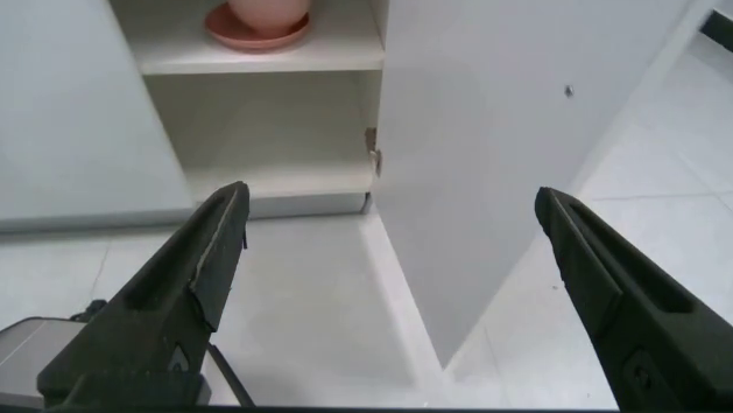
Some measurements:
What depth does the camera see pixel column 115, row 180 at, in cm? 70.3 cm
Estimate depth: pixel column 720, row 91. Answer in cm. 140.5 cm
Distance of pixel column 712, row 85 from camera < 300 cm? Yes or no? Yes
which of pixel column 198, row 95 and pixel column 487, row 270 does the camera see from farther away Pixel column 198, row 95
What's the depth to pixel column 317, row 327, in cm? 74.6 cm
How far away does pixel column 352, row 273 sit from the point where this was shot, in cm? 82.8 cm
